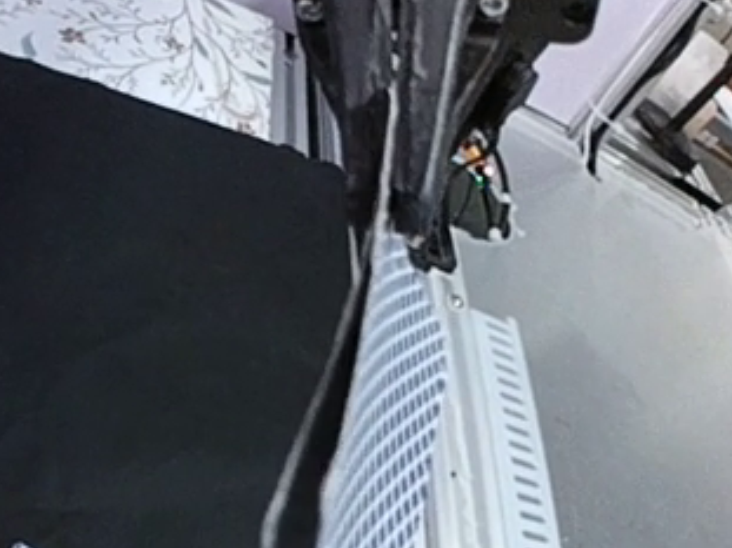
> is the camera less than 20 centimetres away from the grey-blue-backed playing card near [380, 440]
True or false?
True
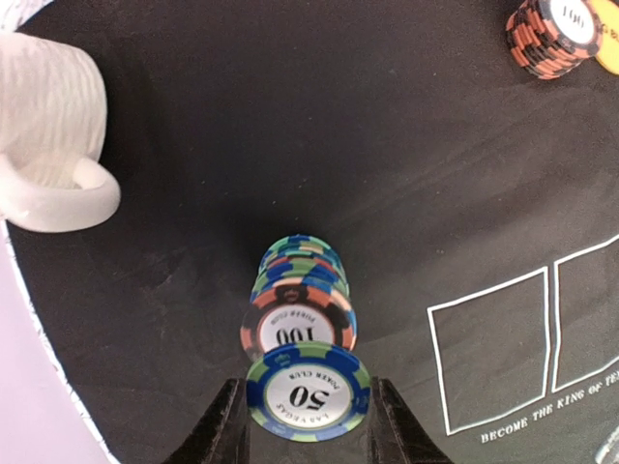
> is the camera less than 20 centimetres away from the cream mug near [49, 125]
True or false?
True
